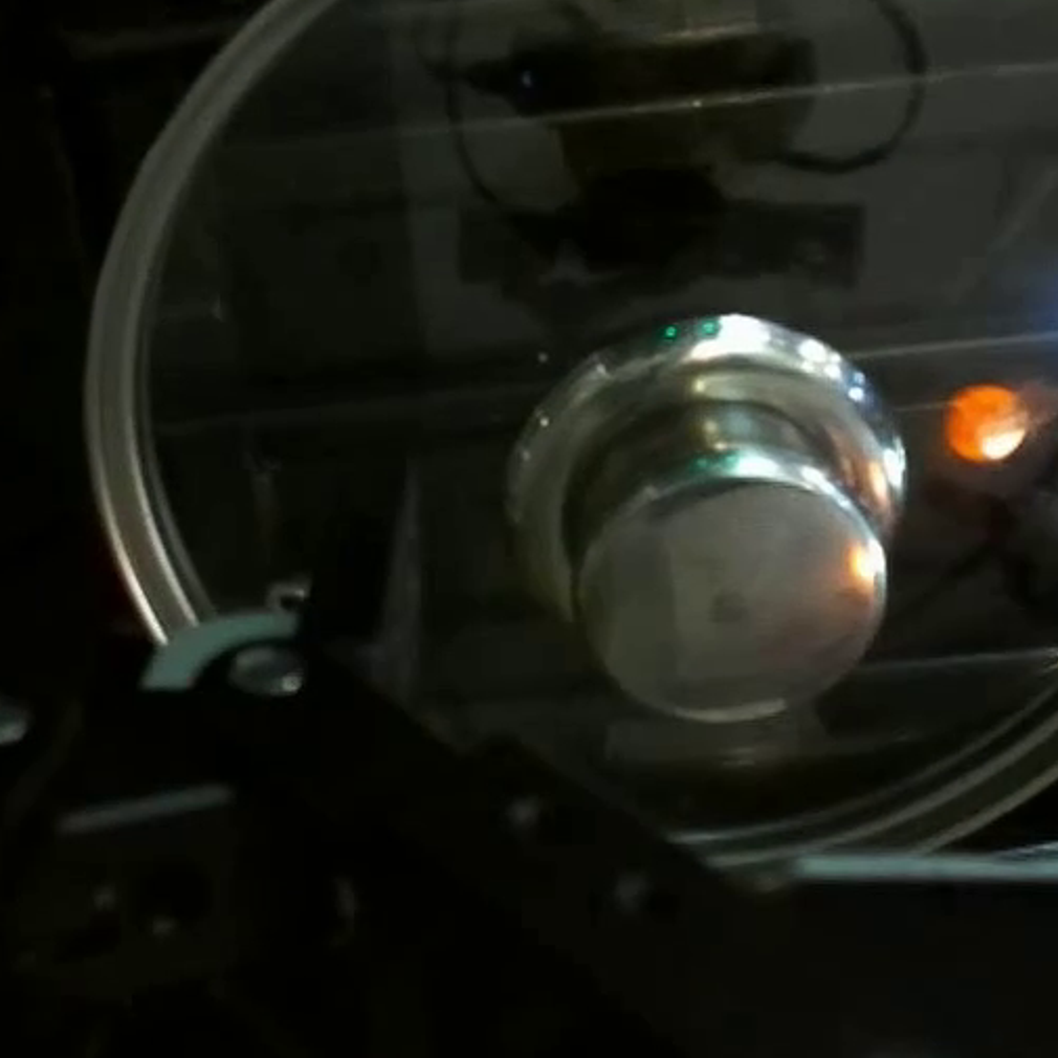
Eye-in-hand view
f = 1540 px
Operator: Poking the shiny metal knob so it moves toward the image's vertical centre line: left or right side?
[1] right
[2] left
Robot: 1
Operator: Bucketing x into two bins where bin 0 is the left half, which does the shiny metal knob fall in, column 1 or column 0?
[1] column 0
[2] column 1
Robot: 2
